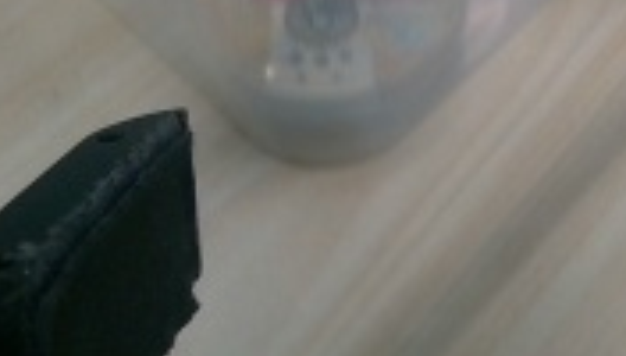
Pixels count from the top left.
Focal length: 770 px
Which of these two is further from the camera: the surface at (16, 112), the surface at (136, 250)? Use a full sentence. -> Seen from the camera, of the surface at (16, 112) and the surface at (136, 250) the further one is the surface at (16, 112).
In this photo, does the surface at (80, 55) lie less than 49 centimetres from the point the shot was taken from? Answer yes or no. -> yes
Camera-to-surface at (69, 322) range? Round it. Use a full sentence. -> From where the picture was taken, the surface at (69, 322) is about 7 centimetres away.
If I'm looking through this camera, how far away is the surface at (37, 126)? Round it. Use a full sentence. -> The surface at (37, 126) is at a depth of 22 centimetres.
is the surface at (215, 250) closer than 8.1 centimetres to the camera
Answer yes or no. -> no
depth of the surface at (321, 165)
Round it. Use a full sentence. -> The surface at (321, 165) appears at a camera distance of 20 centimetres.
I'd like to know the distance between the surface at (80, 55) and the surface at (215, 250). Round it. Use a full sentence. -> A string stretched from the surface at (80, 55) to the surface at (215, 250) would measure 7 centimetres.
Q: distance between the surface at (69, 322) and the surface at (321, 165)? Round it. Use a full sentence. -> The surface at (69, 322) and the surface at (321, 165) sit about 13 centimetres from each other.
